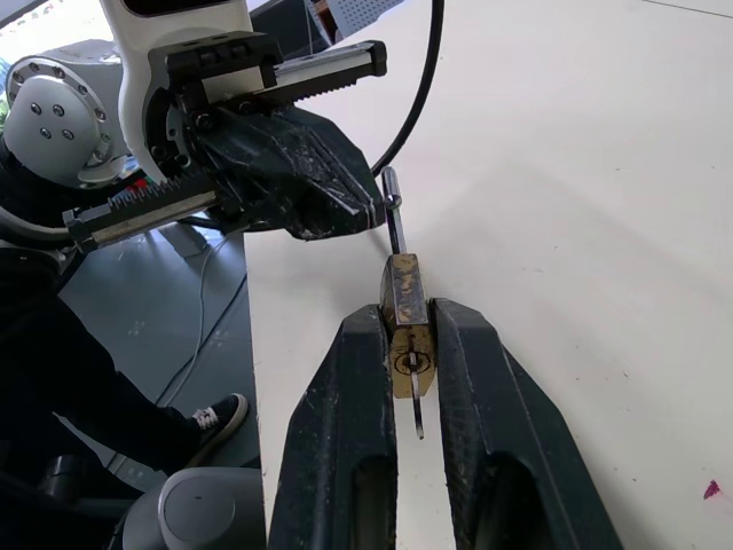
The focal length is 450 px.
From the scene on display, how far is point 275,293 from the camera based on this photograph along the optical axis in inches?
11.89

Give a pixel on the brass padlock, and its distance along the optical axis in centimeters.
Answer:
(403,292), 9.6 centimeters

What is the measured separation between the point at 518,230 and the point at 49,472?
1.961 ft

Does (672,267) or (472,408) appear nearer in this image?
(472,408)

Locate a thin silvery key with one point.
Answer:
(416, 421)

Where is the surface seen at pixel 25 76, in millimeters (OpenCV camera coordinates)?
(-149, -88, 199)

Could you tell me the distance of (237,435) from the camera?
112.1cm

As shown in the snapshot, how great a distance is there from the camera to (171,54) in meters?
0.14

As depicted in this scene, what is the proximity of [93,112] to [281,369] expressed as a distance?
0.518 feet

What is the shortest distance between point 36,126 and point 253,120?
0.470ft

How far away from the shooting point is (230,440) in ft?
3.67

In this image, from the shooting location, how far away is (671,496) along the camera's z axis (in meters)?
0.14

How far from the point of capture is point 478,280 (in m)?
0.24

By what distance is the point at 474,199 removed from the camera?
27.8 centimetres

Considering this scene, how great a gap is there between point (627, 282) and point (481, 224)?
0.281ft

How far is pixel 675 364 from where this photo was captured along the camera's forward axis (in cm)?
16.8

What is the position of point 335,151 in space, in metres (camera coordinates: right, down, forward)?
(-0.006, -0.029, 0.106)

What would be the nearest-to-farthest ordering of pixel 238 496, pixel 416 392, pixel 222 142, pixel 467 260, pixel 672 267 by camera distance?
pixel 416 392 < pixel 222 142 < pixel 672 267 < pixel 467 260 < pixel 238 496

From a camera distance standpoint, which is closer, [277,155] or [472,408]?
[472,408]
